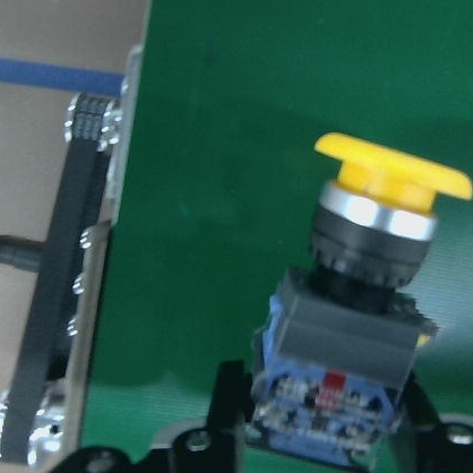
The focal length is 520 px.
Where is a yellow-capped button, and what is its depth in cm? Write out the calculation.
Pixel: (400, 179)
Edges: (383, 202), (399, 151)
Size in the image = sqrt((399 - 383)**2 + (202 - 151)**2) = 53 px
Real size ~ 1.2 cm
Depth = focal length * real size / size in the image = 520 * 1.2 / 53 = 11.8 cm
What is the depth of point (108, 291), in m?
0.163
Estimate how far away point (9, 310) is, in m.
0.231
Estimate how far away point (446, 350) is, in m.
0.170
